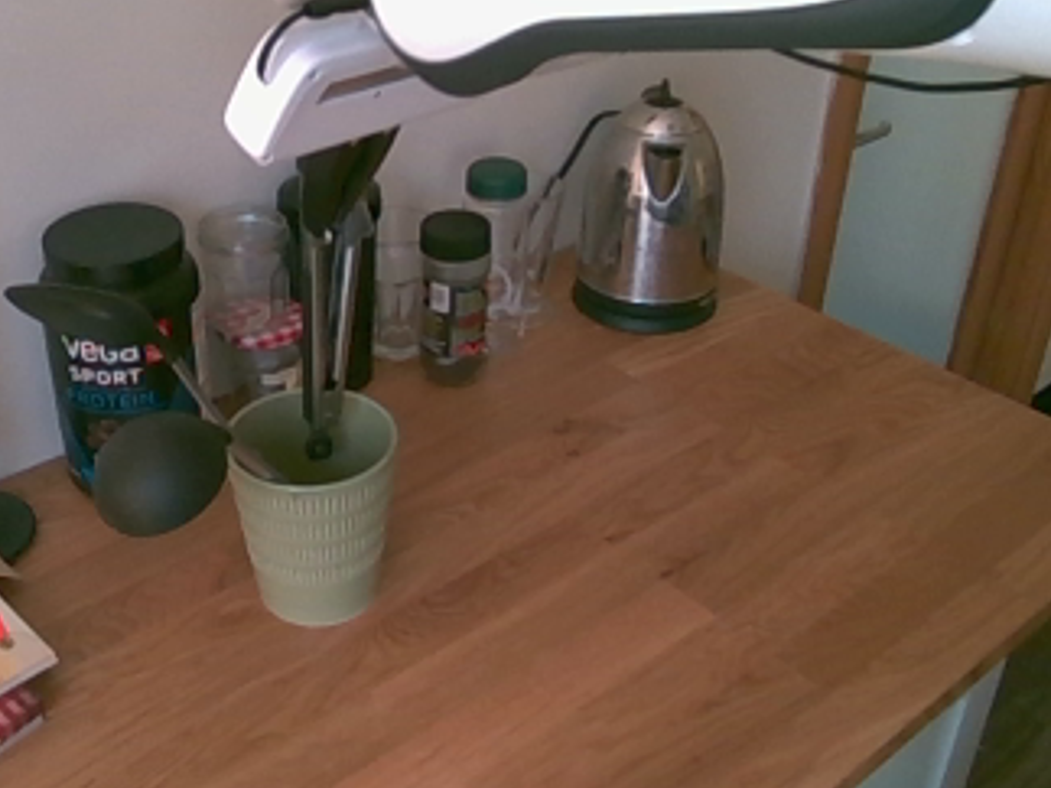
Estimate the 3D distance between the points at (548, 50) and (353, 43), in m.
0.177
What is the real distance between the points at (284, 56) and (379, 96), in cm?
7.8
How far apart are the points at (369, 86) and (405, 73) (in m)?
0.027
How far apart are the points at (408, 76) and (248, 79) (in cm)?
10.0
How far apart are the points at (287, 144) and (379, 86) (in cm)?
6.3
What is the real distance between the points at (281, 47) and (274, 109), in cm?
3.4
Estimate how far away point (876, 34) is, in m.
0.434
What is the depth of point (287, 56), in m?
0.656
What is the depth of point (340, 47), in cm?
65.9
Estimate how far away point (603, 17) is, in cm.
48.8
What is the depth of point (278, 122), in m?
0.670
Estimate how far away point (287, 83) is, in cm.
65.8
